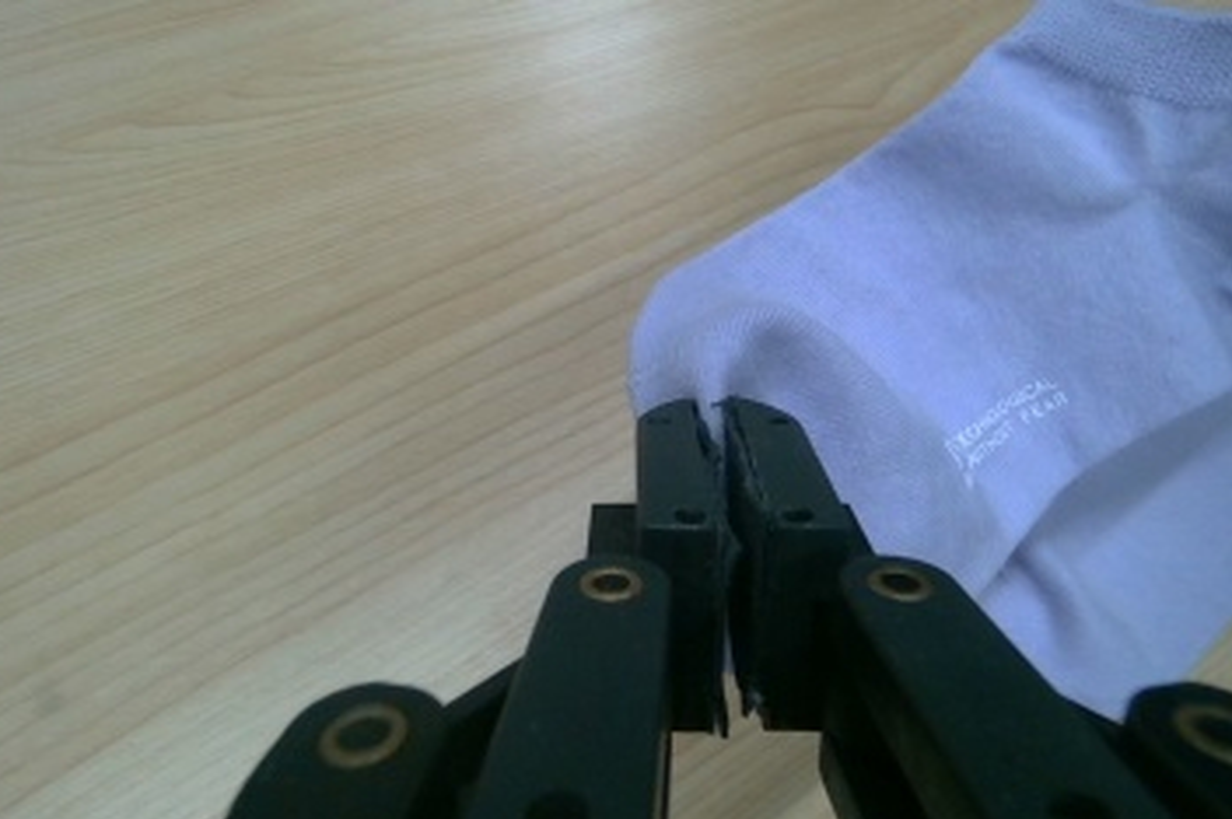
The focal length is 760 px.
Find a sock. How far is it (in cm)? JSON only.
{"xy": [1037, 278], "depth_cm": 14.7}
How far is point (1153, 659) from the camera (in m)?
0.182
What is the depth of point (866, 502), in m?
0.115
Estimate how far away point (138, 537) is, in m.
0.178
